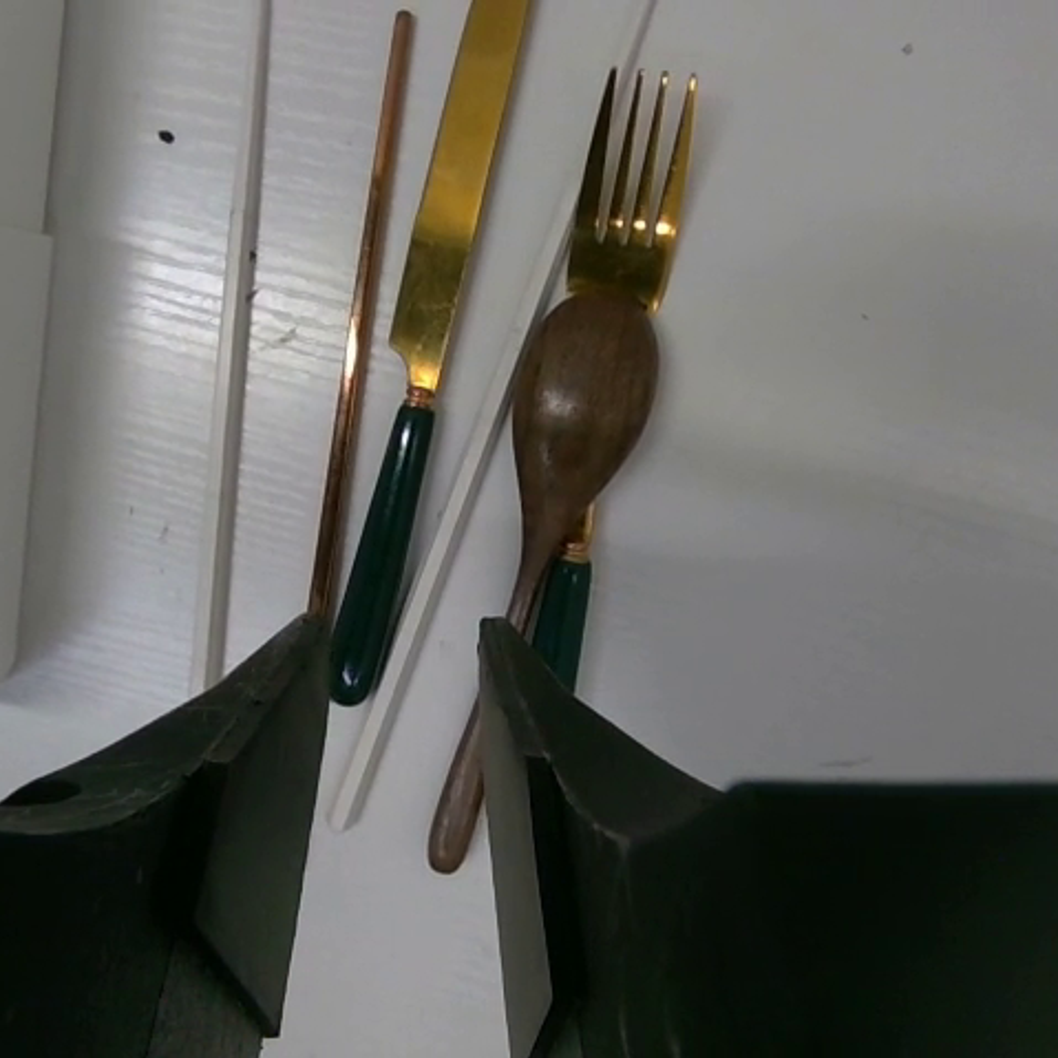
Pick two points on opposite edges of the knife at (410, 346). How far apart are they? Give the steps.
Physical size: about 1.4 cm
Endpoints: (390, 342), (444, 354)
Apparent size = sqrt((444 - 390)^2 + (354 - 342)^2) = 55 px
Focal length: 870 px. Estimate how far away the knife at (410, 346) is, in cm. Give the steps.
Depth = focal length * physical size / apparent size = 870 * 1.4 / 55 = 22.1 cm
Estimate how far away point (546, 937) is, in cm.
5.9
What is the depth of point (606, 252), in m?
0.203
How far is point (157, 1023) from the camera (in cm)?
6.9
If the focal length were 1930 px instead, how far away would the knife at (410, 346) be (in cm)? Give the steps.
Depth = focal length * physical size / apparent size = 1930 * 1.4 / 55 = 49.1 cm
